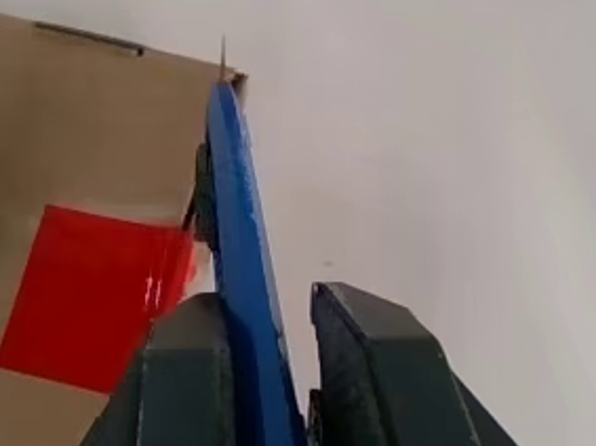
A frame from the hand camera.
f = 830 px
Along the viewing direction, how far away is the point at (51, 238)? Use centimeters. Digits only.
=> 20.7
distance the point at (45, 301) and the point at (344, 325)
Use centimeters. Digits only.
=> 13.6
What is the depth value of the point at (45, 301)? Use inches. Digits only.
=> 7.8
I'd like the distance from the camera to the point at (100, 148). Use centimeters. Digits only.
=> 22.2
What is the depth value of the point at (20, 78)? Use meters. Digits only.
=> 0.228
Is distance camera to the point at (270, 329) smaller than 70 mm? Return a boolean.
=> false
